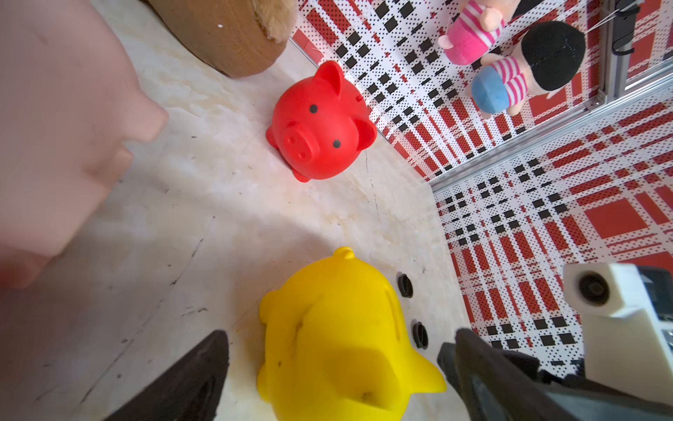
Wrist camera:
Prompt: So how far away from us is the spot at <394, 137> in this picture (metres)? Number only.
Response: 0.681

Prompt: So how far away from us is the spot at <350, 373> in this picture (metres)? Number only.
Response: 0.119

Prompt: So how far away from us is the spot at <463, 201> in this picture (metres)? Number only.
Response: 0.766

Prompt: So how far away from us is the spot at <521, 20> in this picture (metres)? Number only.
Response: 0.456

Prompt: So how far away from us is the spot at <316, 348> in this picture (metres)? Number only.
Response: 0.131

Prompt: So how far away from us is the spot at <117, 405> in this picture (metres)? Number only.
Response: 0.121

